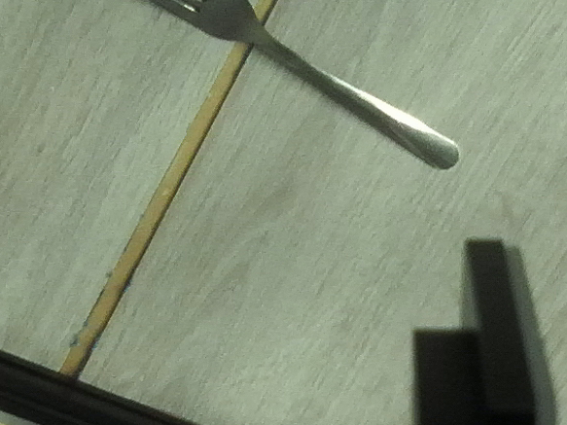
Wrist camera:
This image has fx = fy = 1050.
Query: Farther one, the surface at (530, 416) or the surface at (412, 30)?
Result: the surface at (412, 30)
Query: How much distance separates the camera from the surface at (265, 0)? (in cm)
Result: 47.9cm
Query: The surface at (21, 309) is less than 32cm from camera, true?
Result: no
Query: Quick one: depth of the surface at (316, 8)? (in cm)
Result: 48.0cm
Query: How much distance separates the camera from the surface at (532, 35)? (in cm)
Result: 49.3cm
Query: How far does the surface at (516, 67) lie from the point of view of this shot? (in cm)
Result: 49.7cm
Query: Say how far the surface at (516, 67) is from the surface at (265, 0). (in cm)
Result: 12.3cm
